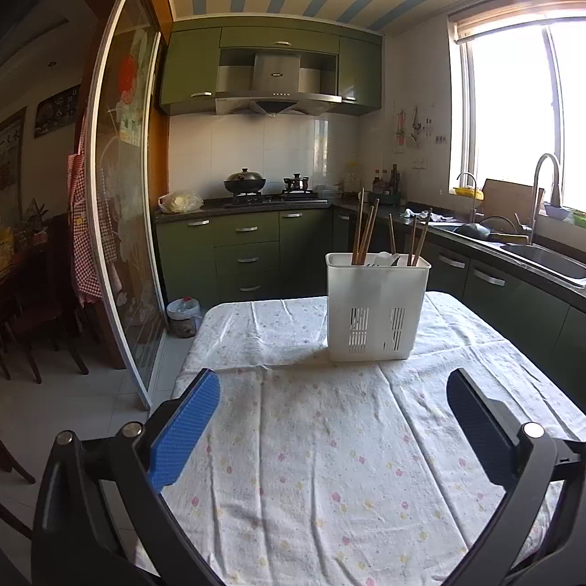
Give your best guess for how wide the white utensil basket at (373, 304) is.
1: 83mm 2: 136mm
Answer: 2
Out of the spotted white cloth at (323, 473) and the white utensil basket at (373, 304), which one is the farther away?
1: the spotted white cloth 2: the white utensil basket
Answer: 2
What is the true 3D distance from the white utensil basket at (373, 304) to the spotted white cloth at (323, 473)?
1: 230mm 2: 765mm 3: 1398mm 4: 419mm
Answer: 1
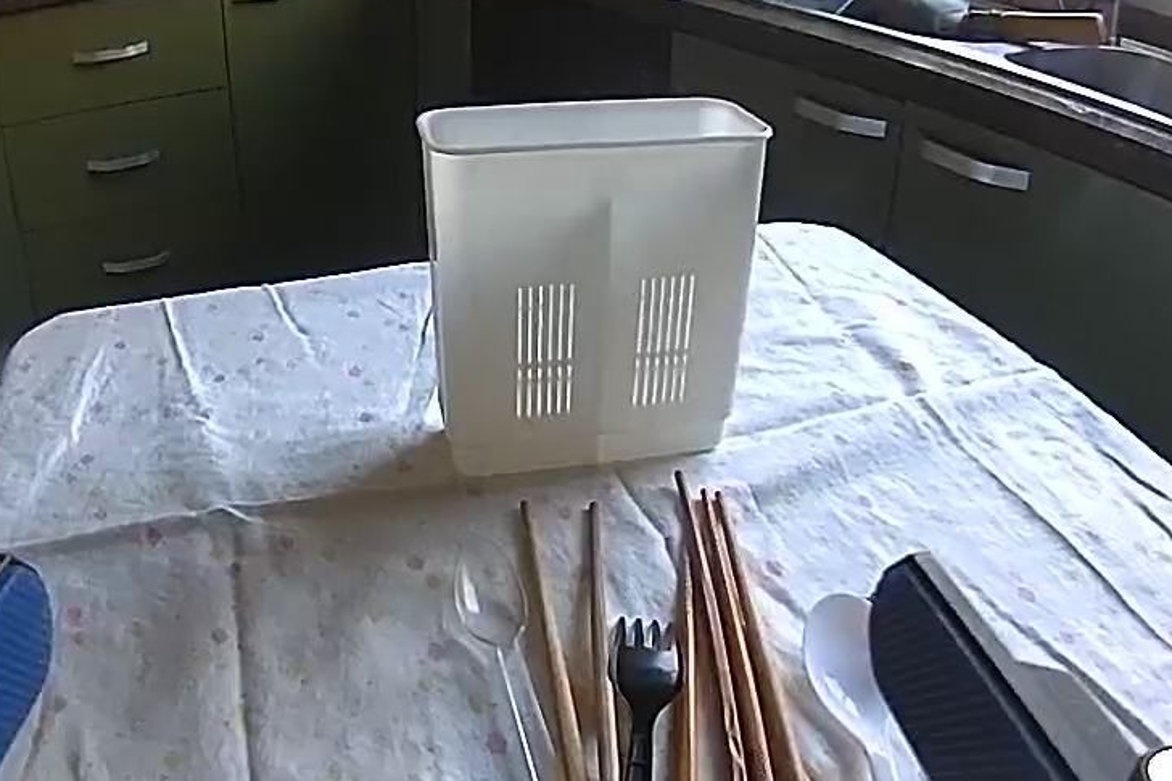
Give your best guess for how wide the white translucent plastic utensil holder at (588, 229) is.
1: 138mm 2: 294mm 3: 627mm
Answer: 1
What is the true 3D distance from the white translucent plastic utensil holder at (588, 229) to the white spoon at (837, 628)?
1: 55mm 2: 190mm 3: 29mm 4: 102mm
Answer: 2
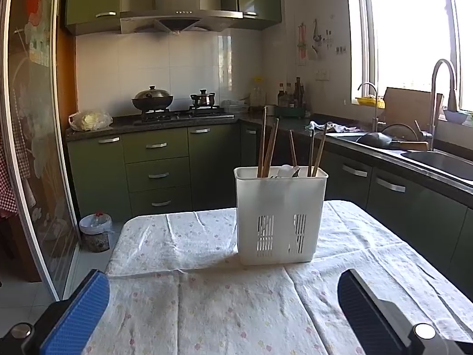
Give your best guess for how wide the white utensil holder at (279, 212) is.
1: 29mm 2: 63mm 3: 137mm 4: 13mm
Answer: 3
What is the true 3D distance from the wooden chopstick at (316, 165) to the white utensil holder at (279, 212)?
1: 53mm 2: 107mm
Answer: 2
